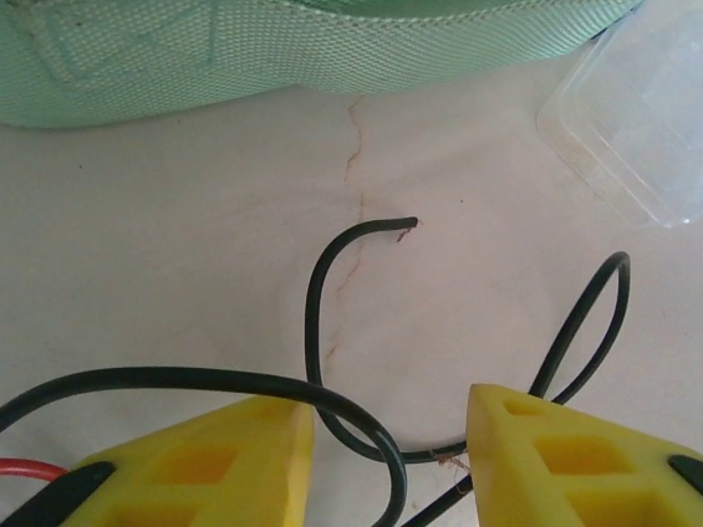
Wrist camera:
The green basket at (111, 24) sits 8.4 cm from the gripper's fingertips.
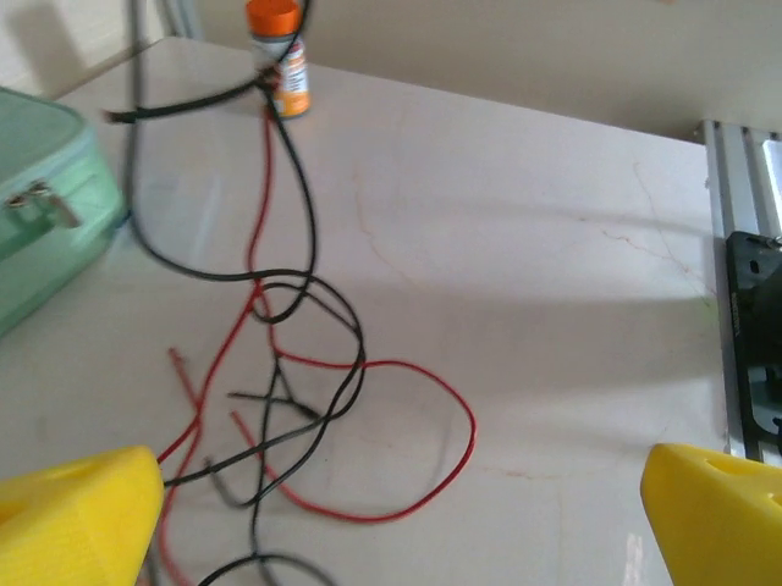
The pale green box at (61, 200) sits 34.1 cm from the gripper's fingertips.
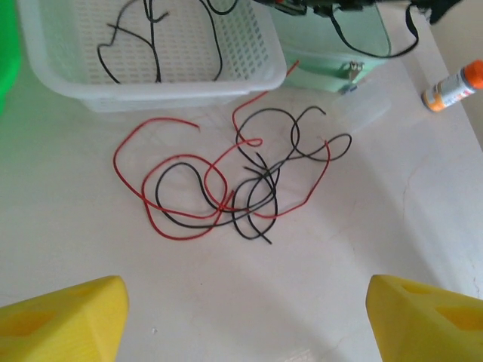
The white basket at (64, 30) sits 39.6 cm from the gripper's fingertips.
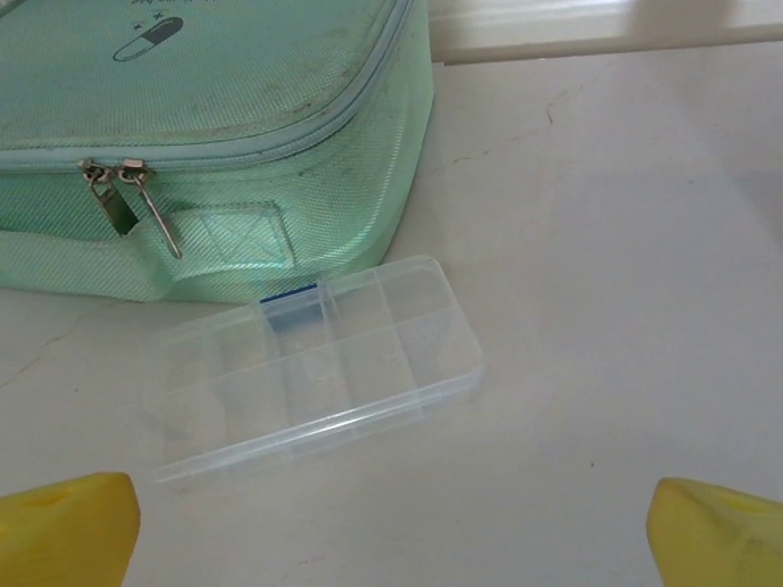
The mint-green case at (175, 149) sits 14.3 cm from the gripper's fingertips.
